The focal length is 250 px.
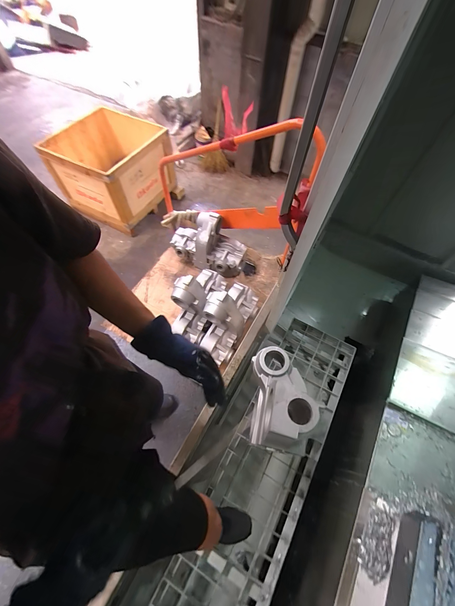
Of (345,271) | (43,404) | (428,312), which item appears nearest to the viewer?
(43,404)

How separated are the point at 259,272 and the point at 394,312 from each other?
2.747 ft

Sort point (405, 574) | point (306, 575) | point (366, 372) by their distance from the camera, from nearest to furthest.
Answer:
1. point (405, 574)
2. point (306, 575)
3. point (366, 372)

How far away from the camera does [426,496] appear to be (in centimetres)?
82.4

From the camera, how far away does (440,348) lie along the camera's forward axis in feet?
3.57

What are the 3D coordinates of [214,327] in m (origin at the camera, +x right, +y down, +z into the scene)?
(-0.061, 0.122, 1.239)

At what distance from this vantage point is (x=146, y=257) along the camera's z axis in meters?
2.34

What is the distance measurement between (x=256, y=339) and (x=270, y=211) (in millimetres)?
652

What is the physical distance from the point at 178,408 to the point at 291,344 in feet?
2.04

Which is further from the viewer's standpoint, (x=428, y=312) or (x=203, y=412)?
(x=428, y=312)

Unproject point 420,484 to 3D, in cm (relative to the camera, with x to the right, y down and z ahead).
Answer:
(64.0, 60.5, 84.5)

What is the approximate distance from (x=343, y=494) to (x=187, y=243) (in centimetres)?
140.9

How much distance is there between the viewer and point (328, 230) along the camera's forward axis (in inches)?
59.44

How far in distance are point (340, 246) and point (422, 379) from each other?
0.85 meters

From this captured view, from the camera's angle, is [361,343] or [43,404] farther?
[361,343]

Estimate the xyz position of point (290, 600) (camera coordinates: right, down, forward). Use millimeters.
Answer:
(239, 1128, 962)

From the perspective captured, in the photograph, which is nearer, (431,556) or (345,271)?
(431,556)

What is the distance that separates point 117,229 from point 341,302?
2006 millimetres

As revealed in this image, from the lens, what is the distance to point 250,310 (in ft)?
4.30

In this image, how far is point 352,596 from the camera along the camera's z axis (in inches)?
28.11

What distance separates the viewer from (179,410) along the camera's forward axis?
1.19 meters

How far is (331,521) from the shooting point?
1.02 m

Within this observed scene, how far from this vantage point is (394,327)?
5.054 feet
